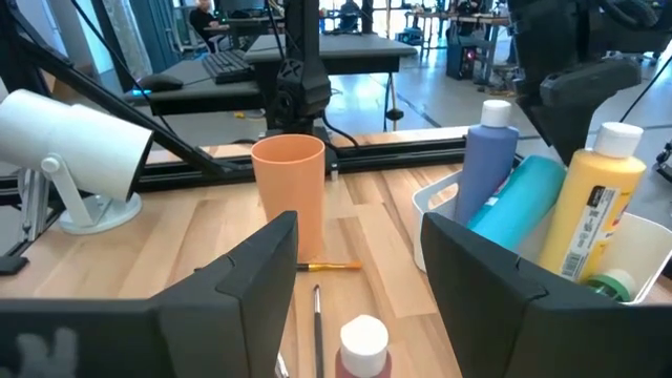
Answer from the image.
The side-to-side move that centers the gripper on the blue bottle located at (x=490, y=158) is 14.5 centimeters to the right.
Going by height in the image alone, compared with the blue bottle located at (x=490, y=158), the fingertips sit lower.
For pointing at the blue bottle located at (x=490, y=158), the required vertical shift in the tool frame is down.
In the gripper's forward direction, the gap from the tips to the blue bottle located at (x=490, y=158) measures 23.2 centimeters.
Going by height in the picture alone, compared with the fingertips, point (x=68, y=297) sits lower.
